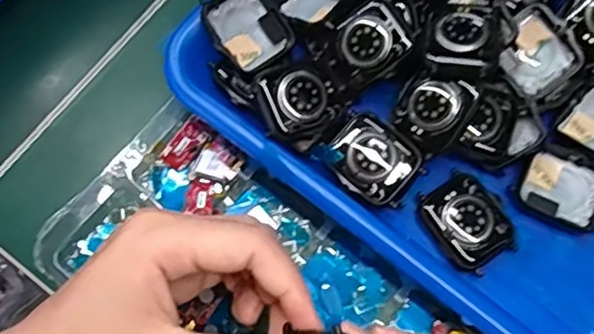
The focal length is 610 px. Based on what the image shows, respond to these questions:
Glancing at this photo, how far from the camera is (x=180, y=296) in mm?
264

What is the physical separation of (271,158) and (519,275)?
5.33 inches

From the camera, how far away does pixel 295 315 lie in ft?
0.73

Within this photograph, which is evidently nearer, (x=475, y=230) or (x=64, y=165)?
(x=475, y=230)

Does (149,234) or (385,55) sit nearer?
(149,234)

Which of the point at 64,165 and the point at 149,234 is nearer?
the point at 149,234

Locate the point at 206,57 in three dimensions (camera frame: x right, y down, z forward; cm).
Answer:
(-4.7, -5.6, 31.3)

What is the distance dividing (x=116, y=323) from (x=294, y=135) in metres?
0.12

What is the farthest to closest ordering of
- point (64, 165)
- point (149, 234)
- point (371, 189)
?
point (64, 165), point (371, 189), point (149, 234)

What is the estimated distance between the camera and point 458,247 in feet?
0.95

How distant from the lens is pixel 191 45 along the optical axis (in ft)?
1.00

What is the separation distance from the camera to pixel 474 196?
297 millimetres

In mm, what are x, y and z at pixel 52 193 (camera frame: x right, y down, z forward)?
(-127, 14, 319)

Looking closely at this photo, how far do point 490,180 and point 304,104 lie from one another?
10.3 cm

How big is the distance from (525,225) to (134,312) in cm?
19.5

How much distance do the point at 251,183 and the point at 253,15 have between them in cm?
8.6

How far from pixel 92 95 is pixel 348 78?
0.464ft

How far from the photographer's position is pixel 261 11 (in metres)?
0.31

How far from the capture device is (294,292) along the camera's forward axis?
0.724 feet

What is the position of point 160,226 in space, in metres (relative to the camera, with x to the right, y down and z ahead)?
(-0.049, 0.021, 0.219)

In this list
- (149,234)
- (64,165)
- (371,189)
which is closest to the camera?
(149,234)

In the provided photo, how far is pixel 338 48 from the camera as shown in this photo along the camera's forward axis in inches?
12.00

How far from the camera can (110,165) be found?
0.31m
